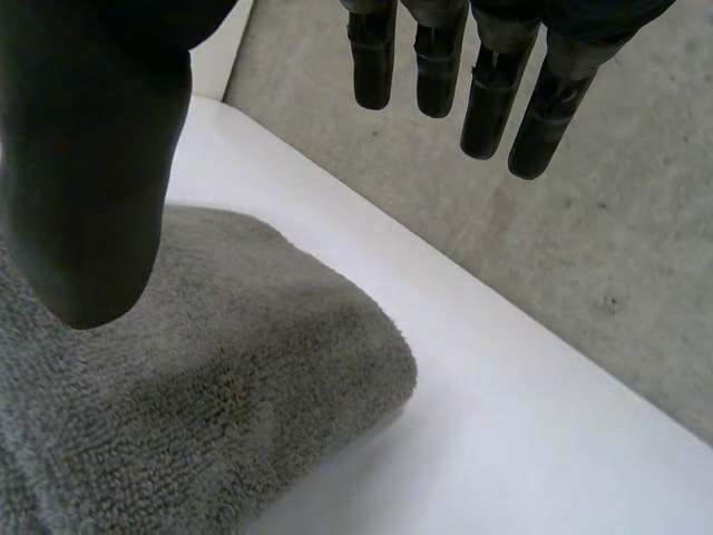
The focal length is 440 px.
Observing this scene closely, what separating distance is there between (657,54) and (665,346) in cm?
33.5

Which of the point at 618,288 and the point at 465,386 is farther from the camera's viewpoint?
the point at 618,288

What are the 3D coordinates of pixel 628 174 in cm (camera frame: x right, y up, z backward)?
(32.9, 10.6, -51.7)

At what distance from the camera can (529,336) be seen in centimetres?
54.0

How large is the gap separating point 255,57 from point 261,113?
0.349 ft

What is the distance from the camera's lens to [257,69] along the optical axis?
84.3 cm

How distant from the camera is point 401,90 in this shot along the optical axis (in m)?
0.677

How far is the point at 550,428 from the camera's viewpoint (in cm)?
39.7

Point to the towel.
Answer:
[191,390]

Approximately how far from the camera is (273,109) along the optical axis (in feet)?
2.723

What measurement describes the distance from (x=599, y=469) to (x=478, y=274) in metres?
0.306

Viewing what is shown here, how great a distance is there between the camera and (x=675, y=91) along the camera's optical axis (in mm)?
484

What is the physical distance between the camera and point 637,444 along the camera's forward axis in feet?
1.420

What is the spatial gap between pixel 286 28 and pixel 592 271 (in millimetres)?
652

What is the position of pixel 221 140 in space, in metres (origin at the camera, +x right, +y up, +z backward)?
(-0.197, 0.185, -0.659)

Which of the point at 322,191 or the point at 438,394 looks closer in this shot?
the point at 438,394

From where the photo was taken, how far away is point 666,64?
1.593 ft
